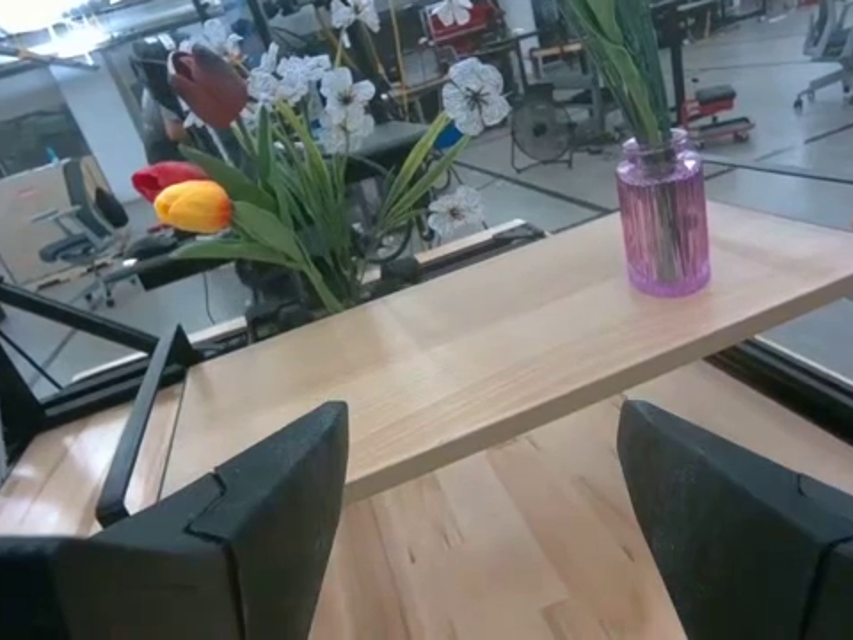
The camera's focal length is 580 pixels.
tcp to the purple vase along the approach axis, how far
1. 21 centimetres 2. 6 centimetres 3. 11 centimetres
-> 1.
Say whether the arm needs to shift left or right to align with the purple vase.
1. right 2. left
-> 1.
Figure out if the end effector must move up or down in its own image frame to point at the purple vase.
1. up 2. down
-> 1.
